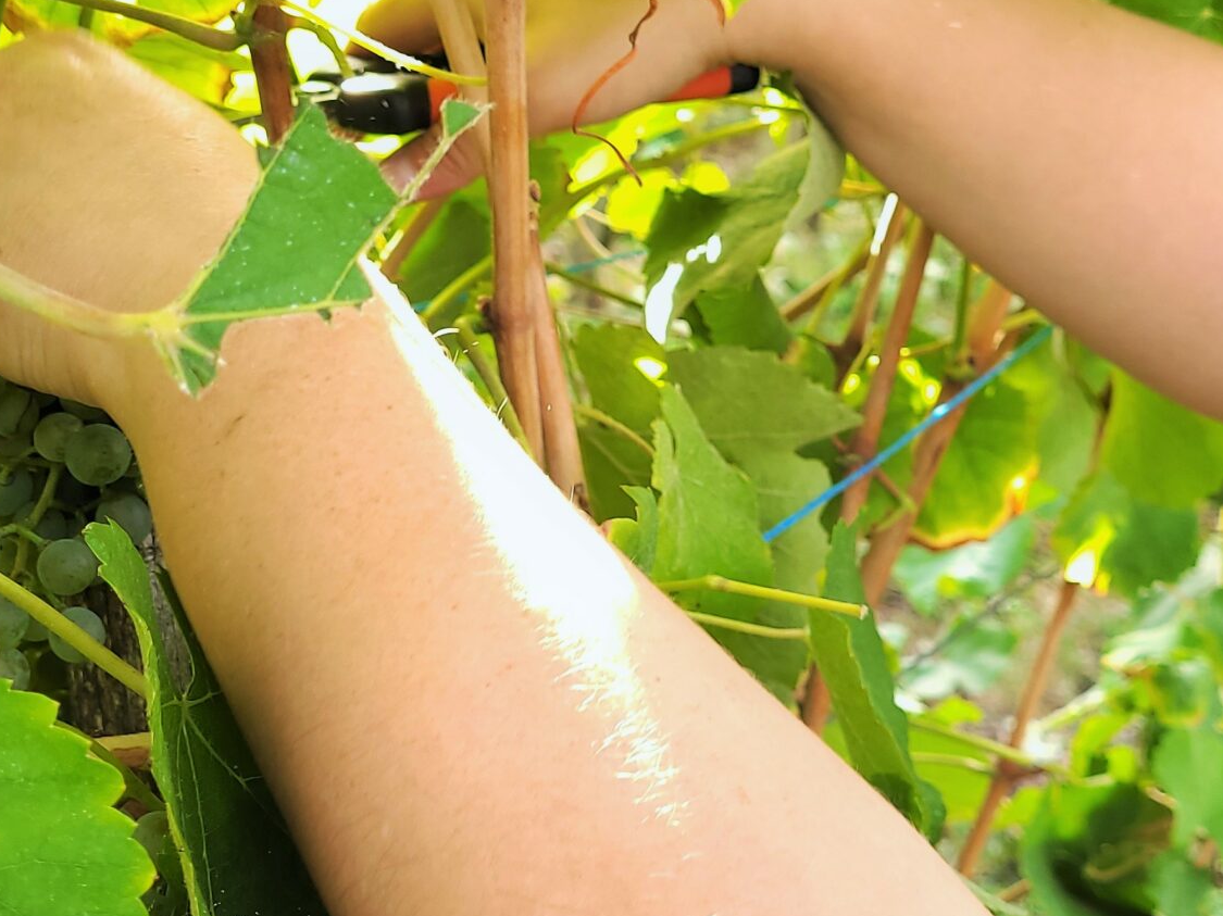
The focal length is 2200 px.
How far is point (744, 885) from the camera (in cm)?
48.9
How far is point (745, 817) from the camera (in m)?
0.497
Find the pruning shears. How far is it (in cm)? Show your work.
Location: (426, 93)
Edge pixels: (298, 93), (760, 83)
Size in pixels = sqrt((760 - 298)**2 + (93 - 83)**2) = 462 px
True size ~ 13.9 cm
Distance from the camera = focal length * true size / size in pixels = 2200 * 13.9 / 462 = 66.2 cm
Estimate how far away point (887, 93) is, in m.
0.765
